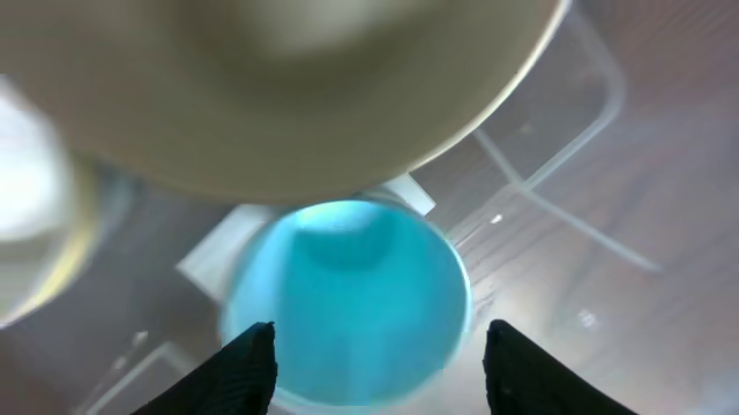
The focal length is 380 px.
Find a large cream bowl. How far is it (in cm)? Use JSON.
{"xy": [289, 80], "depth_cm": 16.1}
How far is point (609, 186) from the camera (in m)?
0.21
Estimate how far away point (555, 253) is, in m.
0.22
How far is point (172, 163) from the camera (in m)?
0.10
